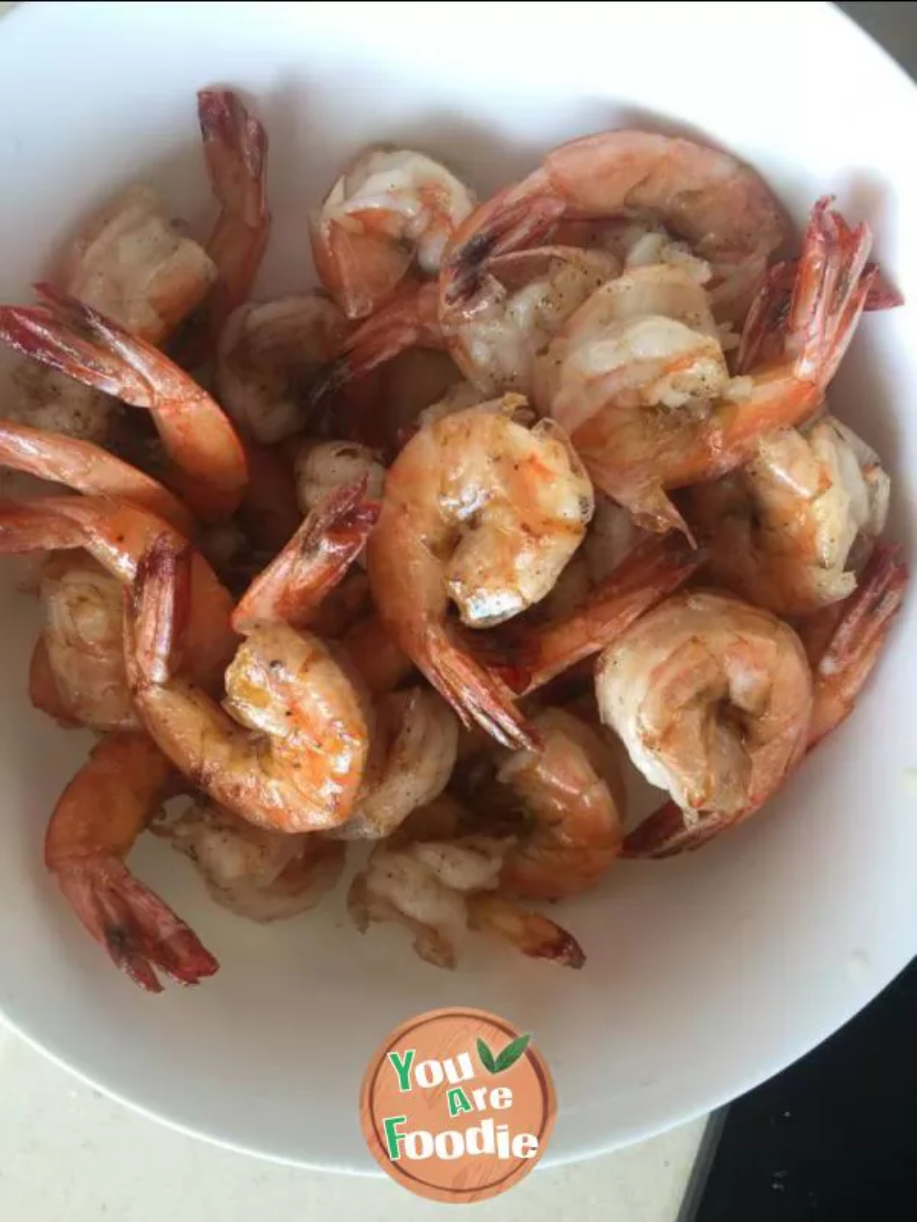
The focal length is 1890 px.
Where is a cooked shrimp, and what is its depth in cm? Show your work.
Location: (474, 543)
Endpoints: (443, 695), (508, 396)
Size in pixels = √((508 − 443)² + (695 − 396)²) = 306 px
True size ≈ 5.5 cm
Distance from the camera = focal length × true size ÷ size in pixels = 1890 × 5.5 ÷ 306 = 34.0 cm
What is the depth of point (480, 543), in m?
0.338
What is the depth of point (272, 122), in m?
0.368
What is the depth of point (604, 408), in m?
0.341
